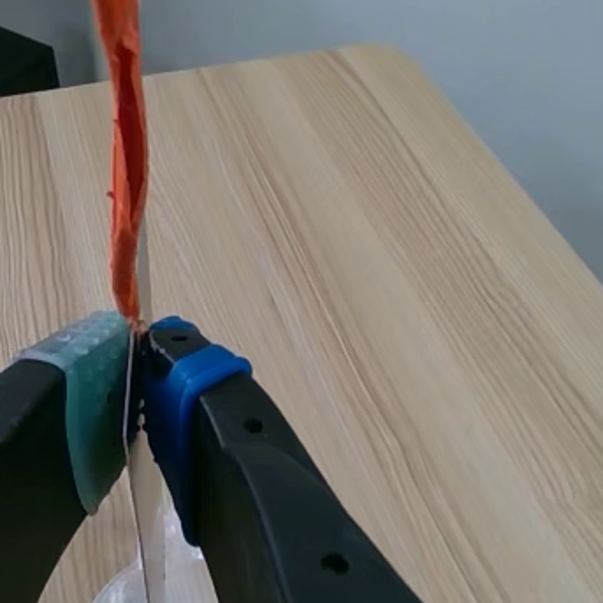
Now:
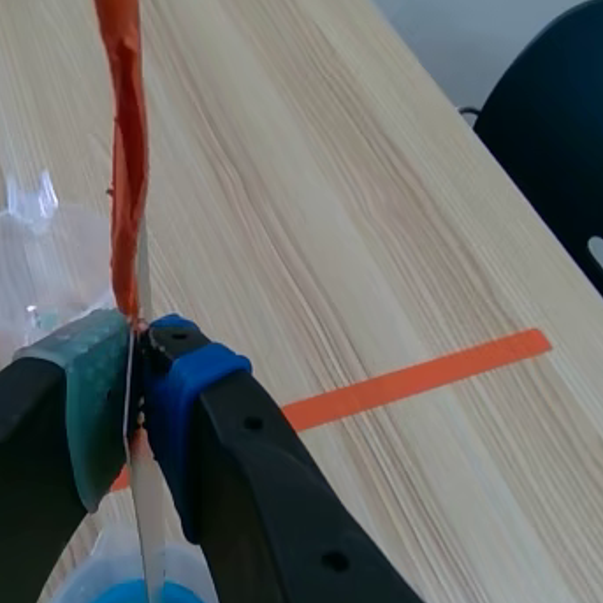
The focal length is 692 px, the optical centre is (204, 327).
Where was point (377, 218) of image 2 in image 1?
[580, 513]
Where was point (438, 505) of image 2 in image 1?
out of view
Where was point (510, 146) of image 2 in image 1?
out of view
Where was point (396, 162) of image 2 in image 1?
[594, 428]
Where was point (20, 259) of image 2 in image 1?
[135, 565]
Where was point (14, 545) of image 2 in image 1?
on the gripper
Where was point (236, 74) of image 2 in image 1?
[385, 301]
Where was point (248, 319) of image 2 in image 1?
out of view
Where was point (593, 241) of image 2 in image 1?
out of view
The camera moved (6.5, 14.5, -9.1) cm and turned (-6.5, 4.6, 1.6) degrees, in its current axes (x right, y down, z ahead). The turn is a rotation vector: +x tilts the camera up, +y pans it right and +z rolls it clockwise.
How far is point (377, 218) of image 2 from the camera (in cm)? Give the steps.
Match in image 1: (580, 513)
Lens distortion: small
Corrected for the turn = (580, 513) rotated by (6.5, -4.6, -1.6) degrees = (507, 416)
Shift in y = 416 − 218 = 198 px
Pixels from centre = 416 − 327 = 89 px
Depth = (focal length × move down − pixels from centre × move ahead) ÷ shift = (692 × 14.5 − 89 × (-9.1)) ÷ 198 = (10034 − (-809.9)) ÷ 198 = 10843.9 ÷ 198 = 54.8 cm
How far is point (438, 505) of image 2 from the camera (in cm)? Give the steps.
Match in image 1: out of view, so can't triangulate
Depth by eye ≈ 42.4 cm
